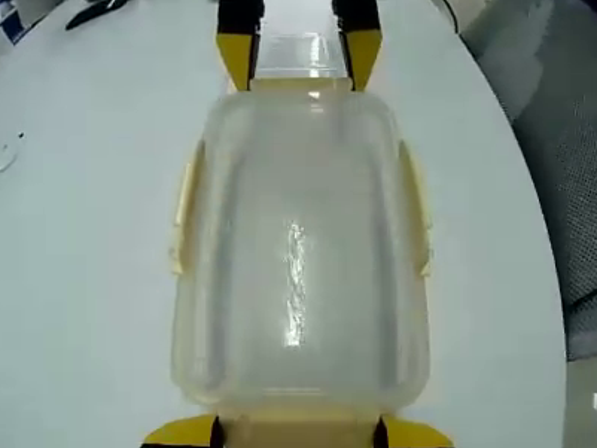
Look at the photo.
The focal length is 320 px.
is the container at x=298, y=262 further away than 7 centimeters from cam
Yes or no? Yes
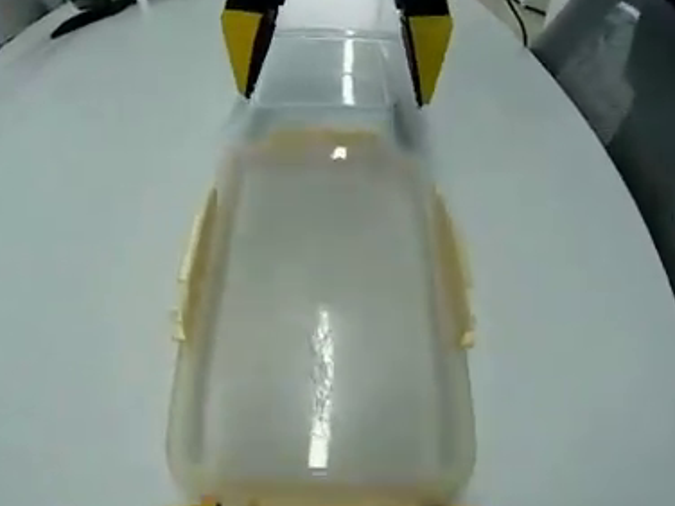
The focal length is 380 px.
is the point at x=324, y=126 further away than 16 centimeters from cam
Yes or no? Yes
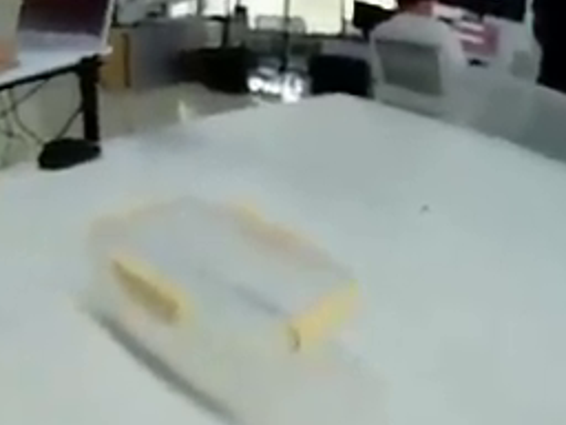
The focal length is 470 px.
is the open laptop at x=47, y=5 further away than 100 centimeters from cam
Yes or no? No
